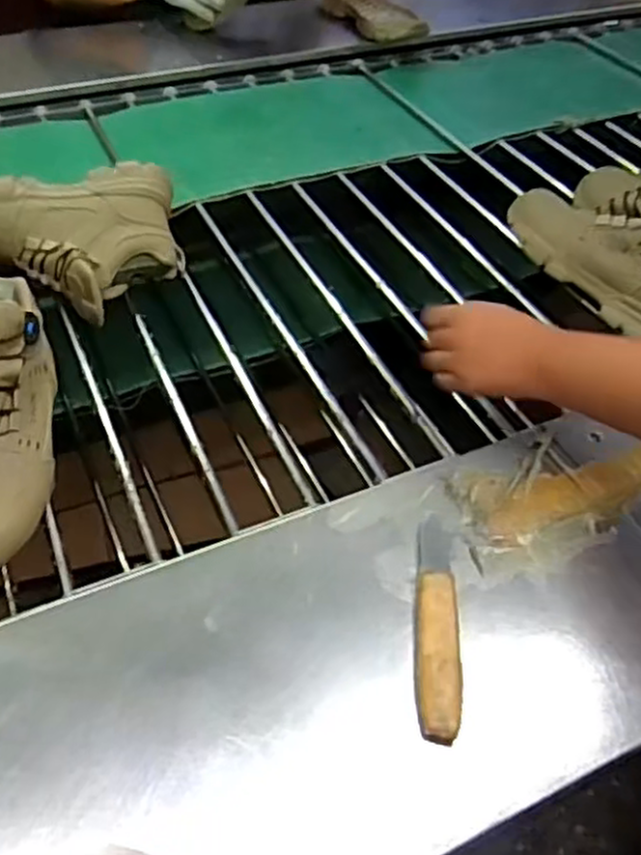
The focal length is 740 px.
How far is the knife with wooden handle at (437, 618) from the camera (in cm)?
51.7
